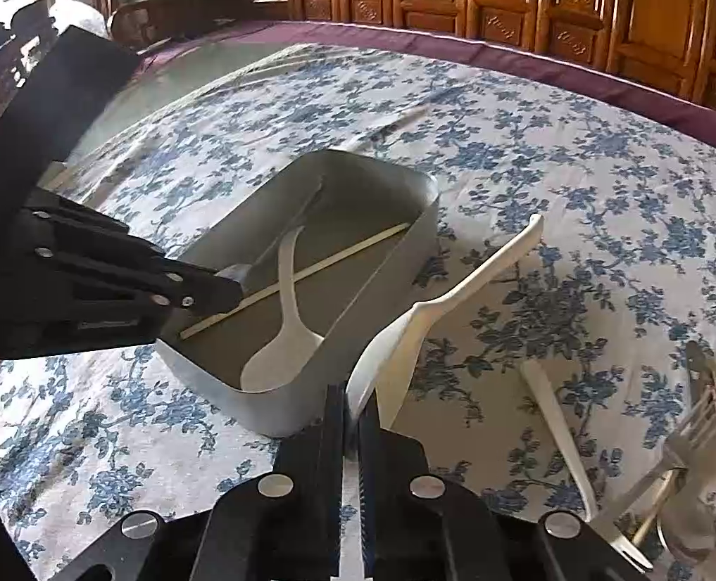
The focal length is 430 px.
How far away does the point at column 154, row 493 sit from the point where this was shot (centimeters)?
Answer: 20.8 centimeters
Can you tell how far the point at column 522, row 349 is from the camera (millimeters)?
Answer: 261 millimeters
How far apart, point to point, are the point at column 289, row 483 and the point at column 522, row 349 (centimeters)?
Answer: 21.7 centimeters
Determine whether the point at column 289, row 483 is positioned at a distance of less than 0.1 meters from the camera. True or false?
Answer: true
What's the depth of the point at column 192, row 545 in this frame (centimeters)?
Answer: 6.7 centimeters
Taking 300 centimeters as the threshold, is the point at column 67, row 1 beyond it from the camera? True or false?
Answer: false
